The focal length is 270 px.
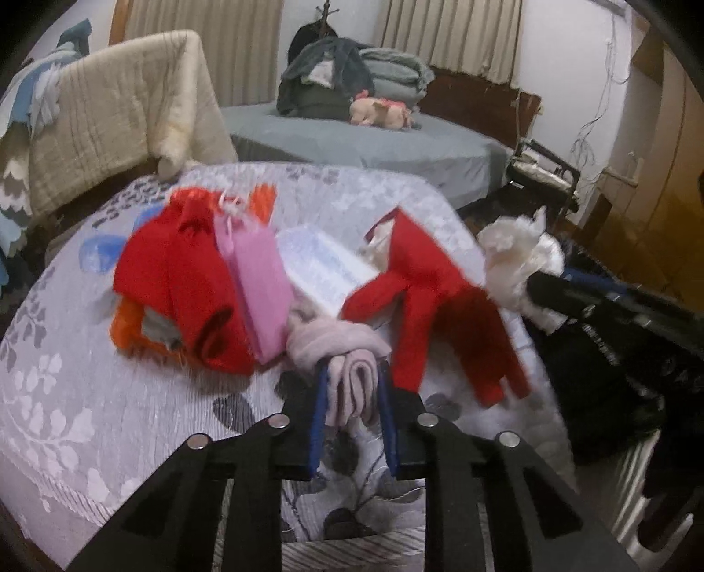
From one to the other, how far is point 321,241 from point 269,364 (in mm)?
100

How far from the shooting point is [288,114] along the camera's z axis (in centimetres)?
120.4

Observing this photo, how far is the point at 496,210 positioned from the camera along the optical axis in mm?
1696

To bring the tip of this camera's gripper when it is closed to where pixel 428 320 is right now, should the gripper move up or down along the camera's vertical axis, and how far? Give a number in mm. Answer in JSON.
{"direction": "up", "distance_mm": 22}

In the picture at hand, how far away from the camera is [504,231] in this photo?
11.9 cm

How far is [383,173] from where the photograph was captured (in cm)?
42.0

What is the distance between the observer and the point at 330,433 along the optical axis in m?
0.13

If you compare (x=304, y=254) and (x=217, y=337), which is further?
(x=304, y=254)

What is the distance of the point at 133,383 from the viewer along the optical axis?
5.02 inches

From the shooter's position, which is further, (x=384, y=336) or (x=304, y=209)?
(x=304, y=209)

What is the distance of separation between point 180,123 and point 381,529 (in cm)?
53.5

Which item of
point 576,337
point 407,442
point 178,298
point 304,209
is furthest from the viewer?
point 304,209

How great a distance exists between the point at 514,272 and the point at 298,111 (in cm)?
155.4

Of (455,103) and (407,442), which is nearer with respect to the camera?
(407,442)

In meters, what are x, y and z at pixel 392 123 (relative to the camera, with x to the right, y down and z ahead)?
(0.189, -0.820, 1.047)

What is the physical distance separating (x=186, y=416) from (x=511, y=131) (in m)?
2.53

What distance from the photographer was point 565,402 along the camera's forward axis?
183 mm

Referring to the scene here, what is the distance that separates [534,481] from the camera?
4.7cm

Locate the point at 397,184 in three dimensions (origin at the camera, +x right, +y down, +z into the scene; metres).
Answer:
(0.072, -0.181, 0.391)

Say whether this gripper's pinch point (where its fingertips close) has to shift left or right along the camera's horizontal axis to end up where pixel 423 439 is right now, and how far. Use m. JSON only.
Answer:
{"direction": "right", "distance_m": 0.022}

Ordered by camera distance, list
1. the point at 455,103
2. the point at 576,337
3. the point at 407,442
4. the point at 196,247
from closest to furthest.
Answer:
1. the point at 407,442
2. the point at 196,247
3. the point at 576,337
4. the point at 455,103

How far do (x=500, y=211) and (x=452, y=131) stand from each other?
2.235 ft

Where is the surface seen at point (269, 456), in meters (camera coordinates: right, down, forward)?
(-0.022, 0.042, 0.062)

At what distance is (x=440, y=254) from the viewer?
7.61 inches

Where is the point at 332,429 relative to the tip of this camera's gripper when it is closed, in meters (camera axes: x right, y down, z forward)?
(-0.010, 0.036, 0.005)

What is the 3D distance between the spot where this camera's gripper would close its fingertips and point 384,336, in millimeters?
58

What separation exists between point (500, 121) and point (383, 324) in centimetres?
243.7
